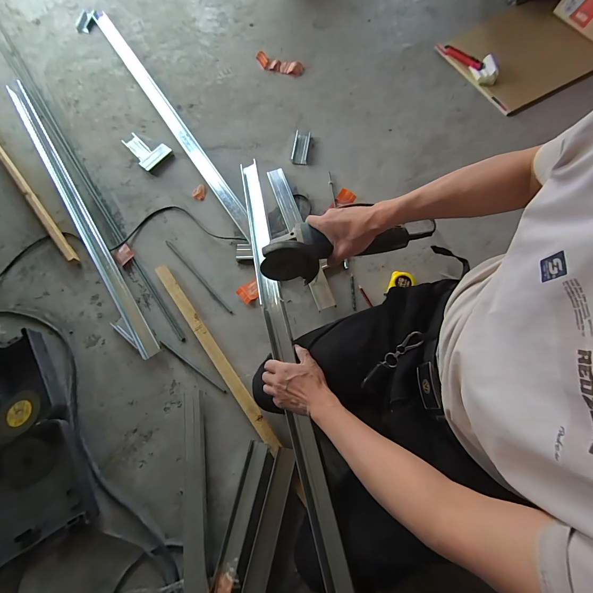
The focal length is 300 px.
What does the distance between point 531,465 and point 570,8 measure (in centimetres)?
156.9

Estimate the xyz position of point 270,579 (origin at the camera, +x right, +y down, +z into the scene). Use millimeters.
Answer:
(-53, 588, 632)

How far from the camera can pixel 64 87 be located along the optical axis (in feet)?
3.62

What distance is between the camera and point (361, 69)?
109.3 centimetres

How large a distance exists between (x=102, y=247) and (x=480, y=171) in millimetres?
963

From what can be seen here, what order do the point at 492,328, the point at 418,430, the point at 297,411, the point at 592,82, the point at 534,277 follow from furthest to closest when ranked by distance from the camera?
the point at 592,82
the point at 297,411
the point at 418,430
the point at 492,328
the point at 534,277

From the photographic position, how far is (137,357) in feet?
2.66

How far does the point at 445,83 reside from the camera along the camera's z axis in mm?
1053

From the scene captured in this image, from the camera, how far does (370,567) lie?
48.7 centimetres

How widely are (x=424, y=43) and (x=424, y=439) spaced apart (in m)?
1.35

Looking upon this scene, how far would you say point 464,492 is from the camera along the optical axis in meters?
0.34

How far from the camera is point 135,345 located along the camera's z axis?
81.6 centimetres

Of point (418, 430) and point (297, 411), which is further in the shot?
point (297, 411)

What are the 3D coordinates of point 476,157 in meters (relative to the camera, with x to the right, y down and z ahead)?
(0.563, -0.437, 0.953)

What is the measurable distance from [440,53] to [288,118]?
1.973 feet

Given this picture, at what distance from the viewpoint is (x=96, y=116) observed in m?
1.06

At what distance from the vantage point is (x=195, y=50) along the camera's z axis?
1158 millimetres

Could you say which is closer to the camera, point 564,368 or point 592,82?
point 564,368

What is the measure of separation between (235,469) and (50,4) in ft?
6.22

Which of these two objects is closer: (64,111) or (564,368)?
(564,368)

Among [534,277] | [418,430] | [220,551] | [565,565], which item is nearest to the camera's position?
[565,565]

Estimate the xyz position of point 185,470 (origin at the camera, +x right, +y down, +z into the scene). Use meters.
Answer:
(-0.261, 0.408, 0.713)

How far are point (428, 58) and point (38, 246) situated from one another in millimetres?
1451
